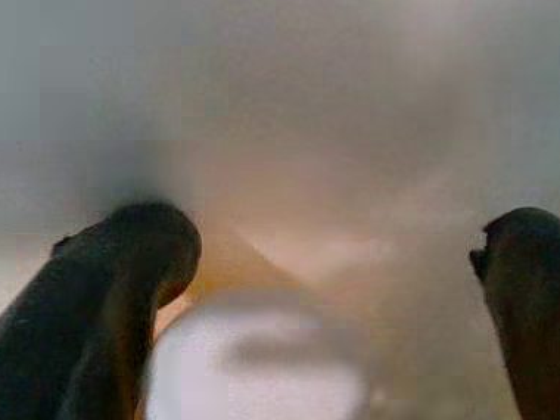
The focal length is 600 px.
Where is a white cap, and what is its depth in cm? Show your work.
Location: (257, 395)
Endpoints: (145, 416), (367, 416)
Size in pixels = 367 - 145 = 222 px
Physical size ≈ 3.0 cm
Distance from the camera = focal length * physical size / size in pixels = 600 * 3.0 / 222 = 8.1 cm
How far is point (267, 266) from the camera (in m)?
0.11
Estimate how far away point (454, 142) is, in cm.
9.5
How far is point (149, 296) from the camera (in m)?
0.08
